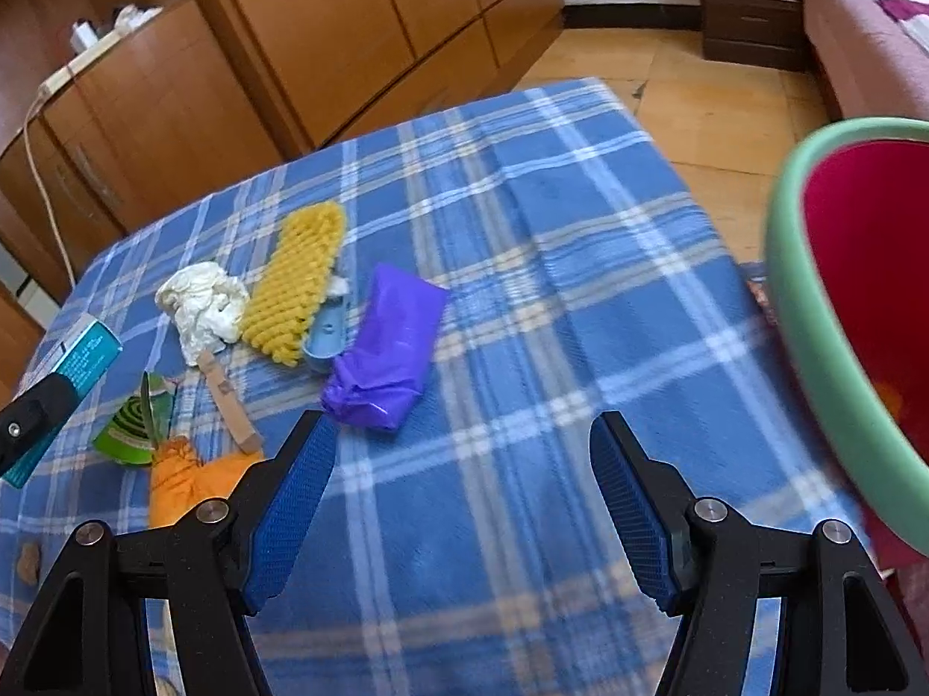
The purple bag at (374, 385) or the nightstand at (752, 21): which one is nearer the camera?
The purple bag
How wide must the gripper open to fit around the purple bag at (374, 385)?
3 cm
